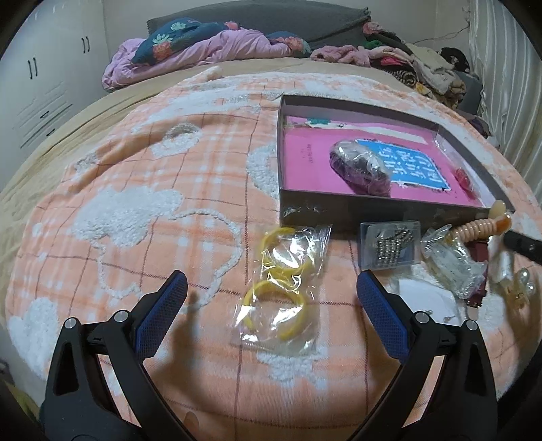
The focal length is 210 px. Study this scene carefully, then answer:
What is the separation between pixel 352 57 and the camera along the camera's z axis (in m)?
1.040

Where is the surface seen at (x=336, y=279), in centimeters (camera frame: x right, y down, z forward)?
(4.4, 4.2, 13.0)

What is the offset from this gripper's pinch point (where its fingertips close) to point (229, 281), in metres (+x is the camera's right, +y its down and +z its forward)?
(-0.026, 0.007, -0.003)

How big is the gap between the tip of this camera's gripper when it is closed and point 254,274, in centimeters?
1.0

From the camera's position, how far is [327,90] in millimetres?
451

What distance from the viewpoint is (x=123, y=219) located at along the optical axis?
0.160 metres

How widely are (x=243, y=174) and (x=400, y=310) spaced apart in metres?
0.176

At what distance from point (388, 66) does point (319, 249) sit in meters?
1.748

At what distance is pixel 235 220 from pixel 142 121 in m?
0.360

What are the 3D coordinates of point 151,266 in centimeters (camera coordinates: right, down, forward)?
(-8.6, 3.6, 13.0)

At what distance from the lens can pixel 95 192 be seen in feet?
0.640

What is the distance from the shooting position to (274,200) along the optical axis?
6.93 inches

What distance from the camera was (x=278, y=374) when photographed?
3.63 inches

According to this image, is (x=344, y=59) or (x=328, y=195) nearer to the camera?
(x=328, y=195)

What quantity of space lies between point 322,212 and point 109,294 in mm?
170

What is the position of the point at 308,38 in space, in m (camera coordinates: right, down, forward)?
(0.337, -1.575, 1.338)

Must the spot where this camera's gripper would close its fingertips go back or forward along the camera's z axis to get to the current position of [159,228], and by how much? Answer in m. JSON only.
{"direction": "forward", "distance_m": 0.021}

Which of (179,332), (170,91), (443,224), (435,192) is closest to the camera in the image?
(179,332)

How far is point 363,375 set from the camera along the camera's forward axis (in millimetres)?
88

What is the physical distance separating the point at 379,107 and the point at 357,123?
0.054m

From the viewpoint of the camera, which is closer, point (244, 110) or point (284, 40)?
point (244, 110)

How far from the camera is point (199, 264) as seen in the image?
0.437 ft

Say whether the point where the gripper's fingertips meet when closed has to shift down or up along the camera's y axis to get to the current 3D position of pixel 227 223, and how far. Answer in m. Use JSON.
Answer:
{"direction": "up", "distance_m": 0.029}

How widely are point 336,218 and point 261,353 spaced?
99 millimetres

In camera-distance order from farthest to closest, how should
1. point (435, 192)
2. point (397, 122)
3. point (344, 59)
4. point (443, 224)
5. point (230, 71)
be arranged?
point (344, 59) → point (230, 71) → point (397, 122) → point (435, 192) → point (443, 224)

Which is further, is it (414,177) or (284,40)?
(284,40)

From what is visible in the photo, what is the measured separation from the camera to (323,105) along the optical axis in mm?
283
